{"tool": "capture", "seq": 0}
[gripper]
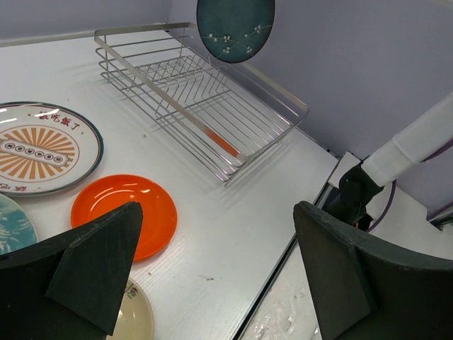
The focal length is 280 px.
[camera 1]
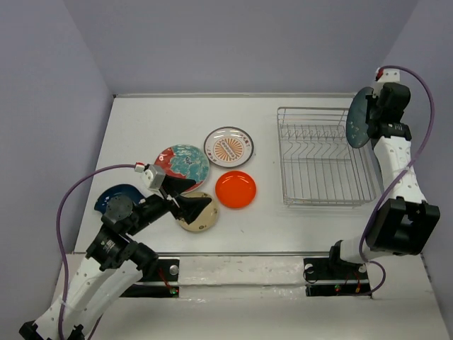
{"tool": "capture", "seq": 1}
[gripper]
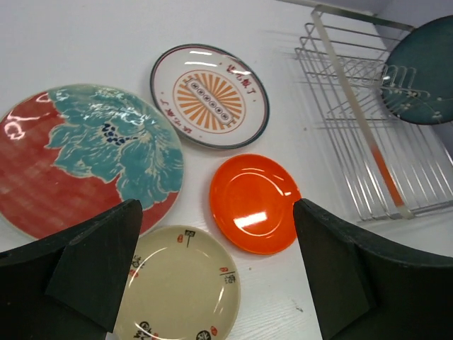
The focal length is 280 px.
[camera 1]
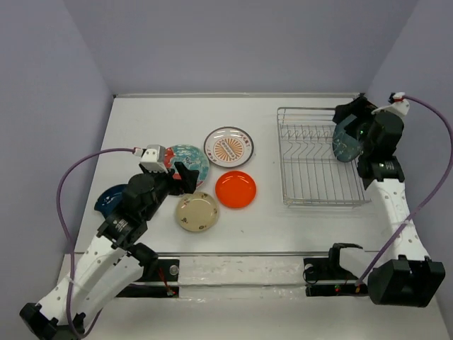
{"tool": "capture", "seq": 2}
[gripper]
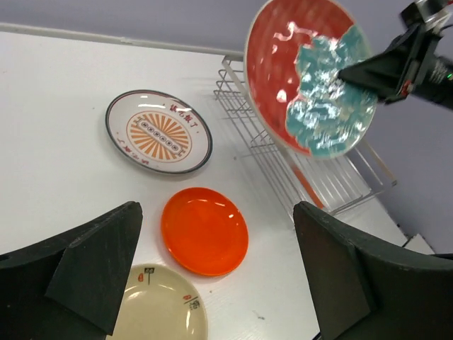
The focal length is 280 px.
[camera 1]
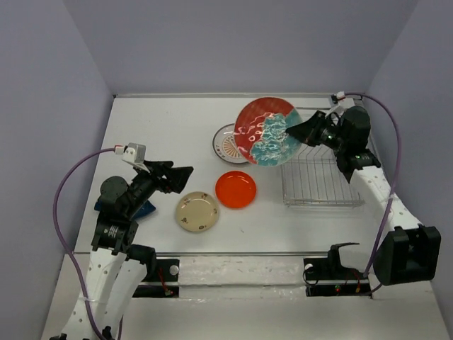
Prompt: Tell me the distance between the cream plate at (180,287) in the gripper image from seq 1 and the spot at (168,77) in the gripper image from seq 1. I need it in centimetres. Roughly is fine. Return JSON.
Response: {"estimate_cm": 31}

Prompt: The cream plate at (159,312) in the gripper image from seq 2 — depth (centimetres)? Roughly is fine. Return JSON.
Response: {"estimate_cm": 35}

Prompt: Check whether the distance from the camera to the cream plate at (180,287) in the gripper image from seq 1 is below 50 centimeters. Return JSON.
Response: {"estimate": true}

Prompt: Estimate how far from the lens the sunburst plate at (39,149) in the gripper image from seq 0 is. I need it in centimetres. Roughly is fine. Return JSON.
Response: {"estimate_cm": 44}

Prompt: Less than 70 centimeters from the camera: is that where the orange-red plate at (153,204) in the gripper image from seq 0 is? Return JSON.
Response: {"estimate": true}

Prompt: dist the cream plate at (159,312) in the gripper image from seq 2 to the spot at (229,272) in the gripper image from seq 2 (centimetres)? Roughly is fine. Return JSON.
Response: {"estimate_cm": 12}

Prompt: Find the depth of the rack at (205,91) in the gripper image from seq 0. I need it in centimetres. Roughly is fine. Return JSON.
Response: {"estimate_cm": 75}

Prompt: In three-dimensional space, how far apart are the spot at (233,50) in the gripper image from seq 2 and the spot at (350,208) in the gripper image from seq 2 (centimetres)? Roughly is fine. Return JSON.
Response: {"estimate_cm": 59}

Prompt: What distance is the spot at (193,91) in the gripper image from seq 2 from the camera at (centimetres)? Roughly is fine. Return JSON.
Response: {"estimate_cm": 65}

